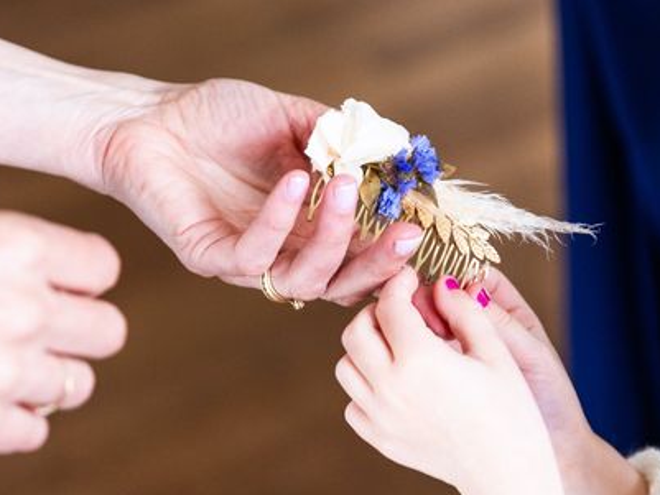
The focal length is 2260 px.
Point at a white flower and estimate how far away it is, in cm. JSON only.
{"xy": [353, 140], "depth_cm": 97.1}
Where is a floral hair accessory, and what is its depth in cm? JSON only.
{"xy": [418, 194], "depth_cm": 99.4}
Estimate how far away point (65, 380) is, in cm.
106.4
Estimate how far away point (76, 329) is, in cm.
106.5
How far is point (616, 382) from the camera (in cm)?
125.9
